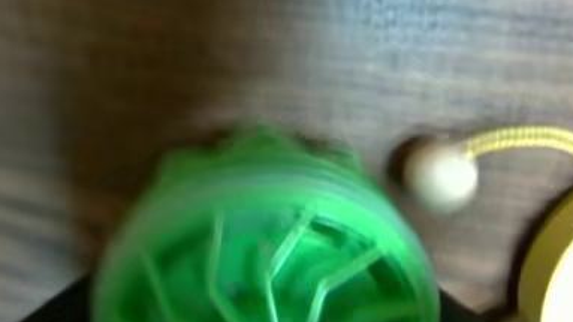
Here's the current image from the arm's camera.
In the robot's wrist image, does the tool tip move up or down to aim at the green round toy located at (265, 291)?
up

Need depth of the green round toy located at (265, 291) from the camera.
6.7 centimeters

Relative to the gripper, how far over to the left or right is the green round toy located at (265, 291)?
0.2 centimeters right

